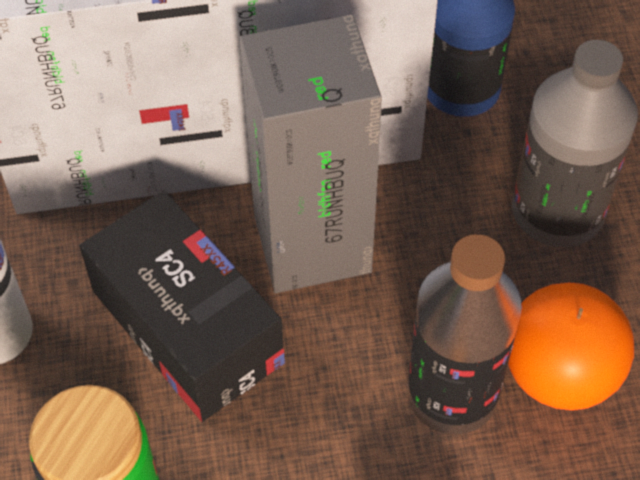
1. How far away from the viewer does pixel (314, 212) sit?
86.3 cm
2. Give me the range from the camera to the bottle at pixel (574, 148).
86.0 cm
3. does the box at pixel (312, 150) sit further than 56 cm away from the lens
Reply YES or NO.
YES
